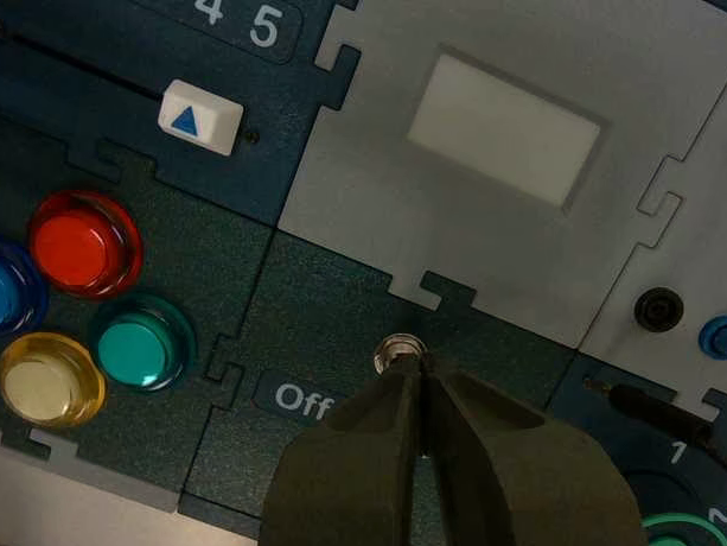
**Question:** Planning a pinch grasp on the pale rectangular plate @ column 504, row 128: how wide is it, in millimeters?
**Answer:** 25 millimeters.

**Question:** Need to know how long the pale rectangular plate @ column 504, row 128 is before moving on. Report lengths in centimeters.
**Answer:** 5.0 centimeters.

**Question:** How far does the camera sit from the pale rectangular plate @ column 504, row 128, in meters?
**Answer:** 0.143 meters.

